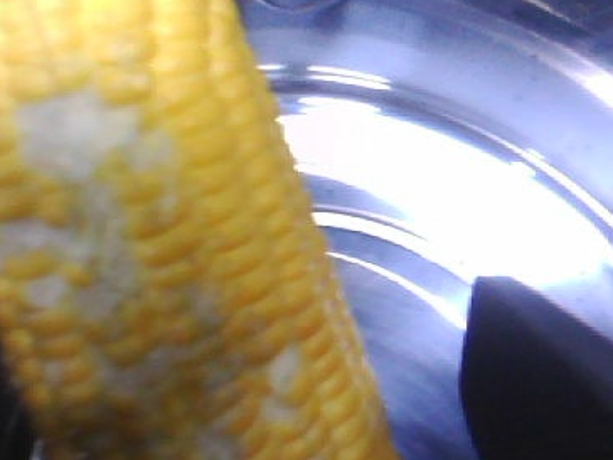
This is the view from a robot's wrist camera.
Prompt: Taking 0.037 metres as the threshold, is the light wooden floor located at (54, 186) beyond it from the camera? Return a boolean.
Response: I can't tell, because I don't see any light wooden floor.

Prompt: Give the pixel coordinates of the cob.
Response: (127, 184)

Prompt: What's the z-distance of point (287, 9) from the camera? Roughly is fine. Tell me briefly.
Response: It's roughly 0.16 metres from the lens.

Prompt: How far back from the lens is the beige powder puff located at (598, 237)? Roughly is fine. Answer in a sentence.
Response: I can't answer that: there isn't a beige powder puff in the photo.

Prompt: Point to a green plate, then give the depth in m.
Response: There isn't a green plate in this view.

